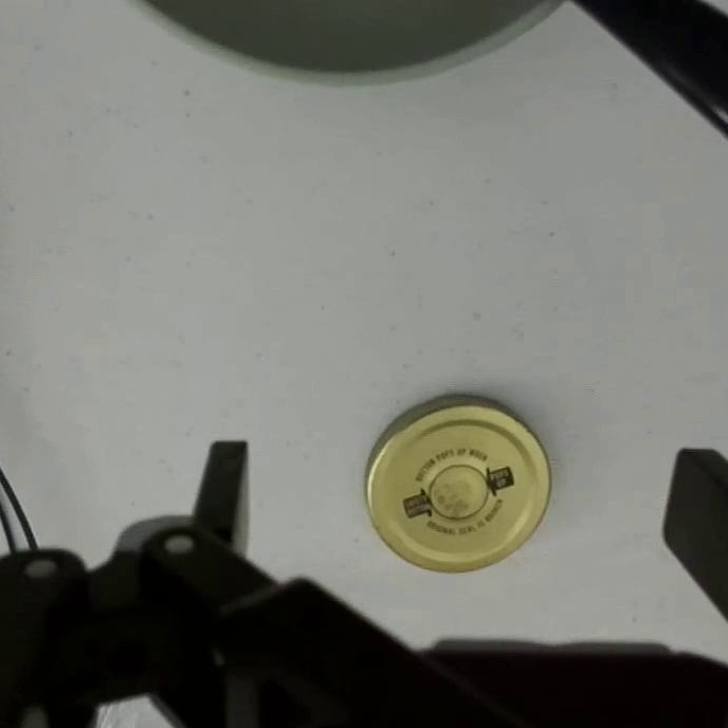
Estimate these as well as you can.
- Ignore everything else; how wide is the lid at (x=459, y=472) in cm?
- 6.5 cm
